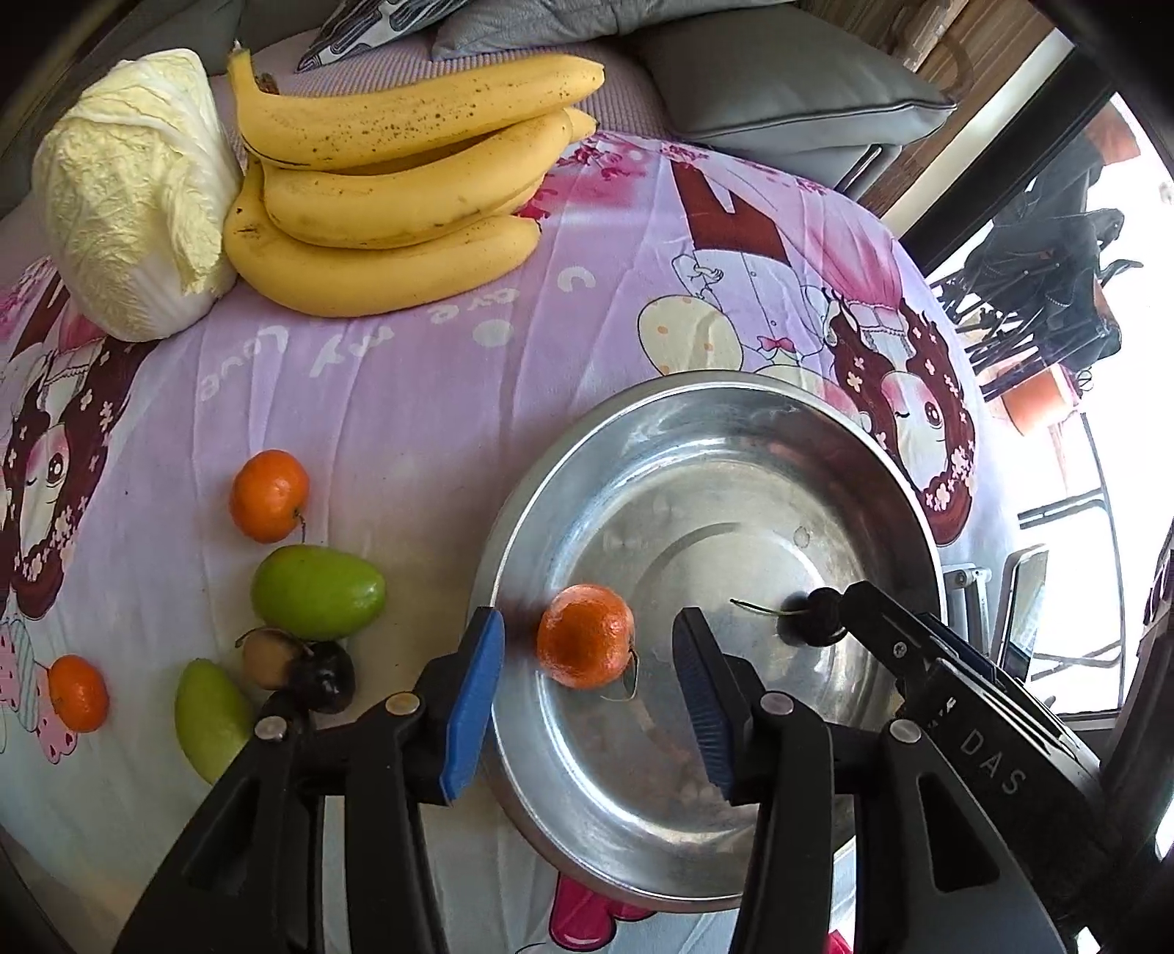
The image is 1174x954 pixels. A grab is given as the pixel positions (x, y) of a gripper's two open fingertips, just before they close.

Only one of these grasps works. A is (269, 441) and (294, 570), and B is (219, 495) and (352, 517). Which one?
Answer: B

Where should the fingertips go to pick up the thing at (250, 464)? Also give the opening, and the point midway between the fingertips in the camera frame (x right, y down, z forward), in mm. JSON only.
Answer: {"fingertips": [[247, 565], [314, 442]], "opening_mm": 59, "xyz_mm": [-125, -1, 153]}

